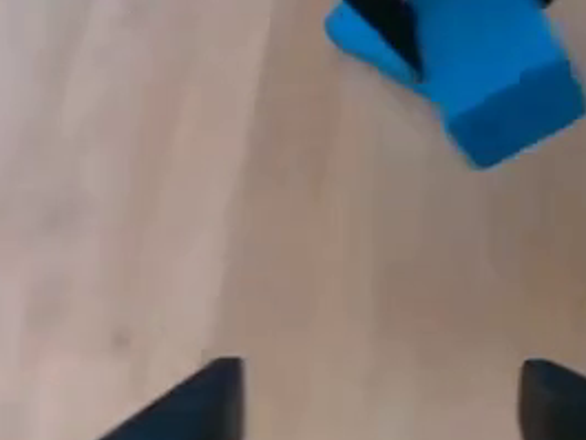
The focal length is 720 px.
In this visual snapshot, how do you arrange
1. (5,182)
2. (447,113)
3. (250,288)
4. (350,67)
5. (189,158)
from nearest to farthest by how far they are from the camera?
(447,113) < (250,288) < (350,67) < (189,158) < (5,182)

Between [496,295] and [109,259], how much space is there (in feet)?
0.656

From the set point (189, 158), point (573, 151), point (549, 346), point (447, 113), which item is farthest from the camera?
point (189, 158)

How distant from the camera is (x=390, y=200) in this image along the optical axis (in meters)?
0.311

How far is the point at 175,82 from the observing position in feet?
1.345

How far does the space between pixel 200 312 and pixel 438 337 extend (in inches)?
4.50

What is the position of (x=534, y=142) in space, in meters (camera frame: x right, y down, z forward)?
(0.045, -0.014, 0.135)

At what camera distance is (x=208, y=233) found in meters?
0.349

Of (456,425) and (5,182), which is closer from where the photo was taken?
(456,425)

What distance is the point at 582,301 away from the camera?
25.4cm

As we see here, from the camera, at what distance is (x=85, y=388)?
1.116ft

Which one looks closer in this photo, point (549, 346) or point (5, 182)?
point (549, 346)

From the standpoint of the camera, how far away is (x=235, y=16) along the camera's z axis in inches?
16.23

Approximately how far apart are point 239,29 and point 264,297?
165 mm

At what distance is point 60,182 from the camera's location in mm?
417

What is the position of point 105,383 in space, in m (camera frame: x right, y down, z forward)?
(-0.089, 0.078, 0.336)

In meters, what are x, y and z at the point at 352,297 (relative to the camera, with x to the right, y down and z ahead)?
(0.025, 0.033, 0.297)

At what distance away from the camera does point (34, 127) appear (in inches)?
17.80

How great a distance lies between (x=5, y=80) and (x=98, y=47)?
0.079 m

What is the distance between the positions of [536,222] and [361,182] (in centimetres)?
8.0

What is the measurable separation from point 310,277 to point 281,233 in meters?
0.029

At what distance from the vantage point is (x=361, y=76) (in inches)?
13.79

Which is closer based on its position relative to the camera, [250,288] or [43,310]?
[250,288]
